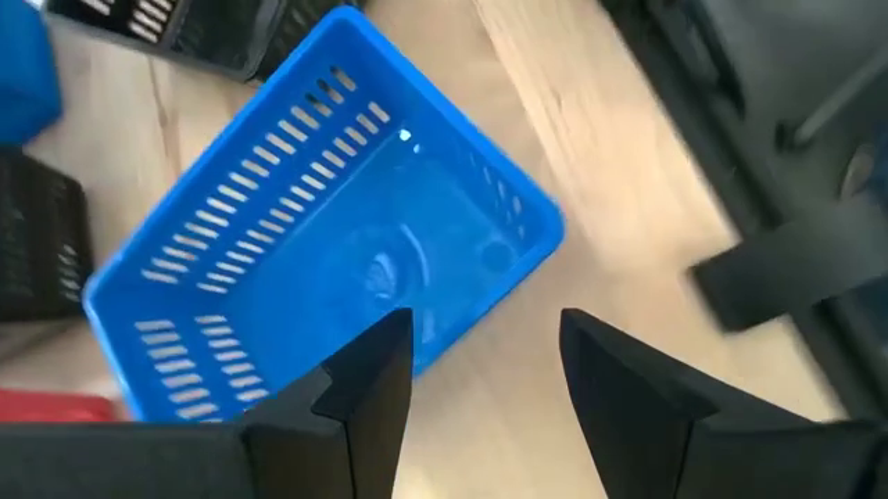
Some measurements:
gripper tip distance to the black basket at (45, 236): 255 millimeters.
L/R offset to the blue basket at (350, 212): Left 55 millimeters.
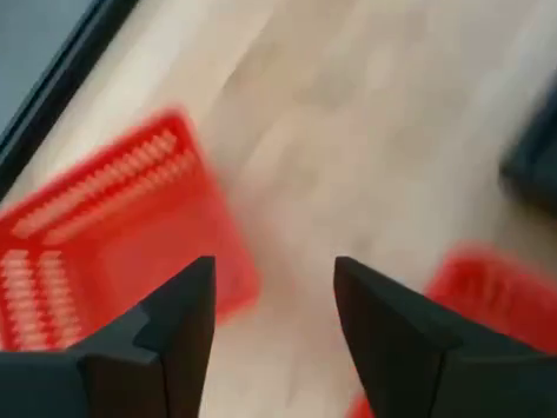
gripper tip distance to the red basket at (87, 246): 207 millimeters.
